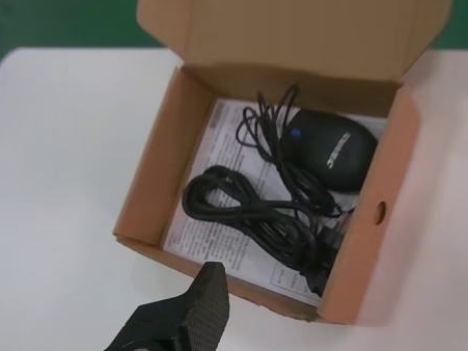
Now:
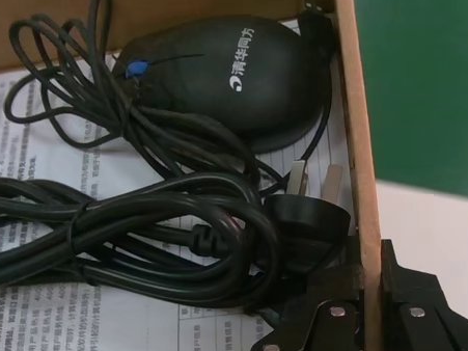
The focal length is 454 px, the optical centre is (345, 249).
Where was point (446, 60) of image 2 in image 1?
out of view
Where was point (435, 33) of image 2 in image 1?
out of view
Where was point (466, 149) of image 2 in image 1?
out of view
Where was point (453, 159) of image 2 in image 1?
out of view
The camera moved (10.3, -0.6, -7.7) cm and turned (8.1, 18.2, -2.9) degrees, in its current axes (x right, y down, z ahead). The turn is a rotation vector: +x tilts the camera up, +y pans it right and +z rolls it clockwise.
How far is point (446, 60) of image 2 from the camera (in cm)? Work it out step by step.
Same point in image 1: out of view, so can't triangulate
Estimated depth ≈ 45.0 cm
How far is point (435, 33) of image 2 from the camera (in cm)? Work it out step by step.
Same point in image 1: out of view, so can't triangulate
Estimated depth ≈ 46.0 cm
